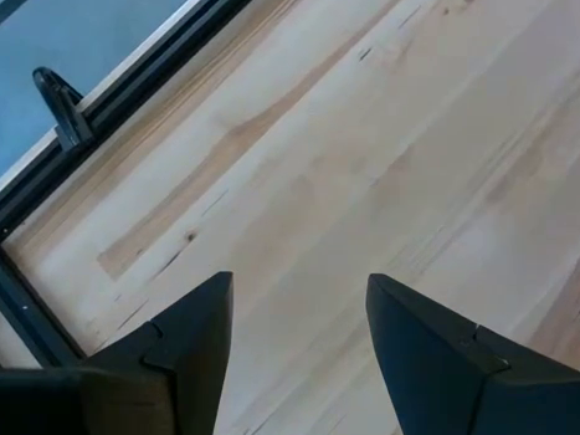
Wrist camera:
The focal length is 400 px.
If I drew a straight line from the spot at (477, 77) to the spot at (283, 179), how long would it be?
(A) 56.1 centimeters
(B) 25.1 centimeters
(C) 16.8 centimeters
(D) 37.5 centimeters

(C)

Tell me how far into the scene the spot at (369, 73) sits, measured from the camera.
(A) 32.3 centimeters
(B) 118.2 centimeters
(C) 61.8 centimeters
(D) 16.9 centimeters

(A)

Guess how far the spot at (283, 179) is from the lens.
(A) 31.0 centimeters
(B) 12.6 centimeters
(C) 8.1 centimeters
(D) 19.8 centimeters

(A)

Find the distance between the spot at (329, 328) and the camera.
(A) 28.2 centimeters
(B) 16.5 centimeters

(A)

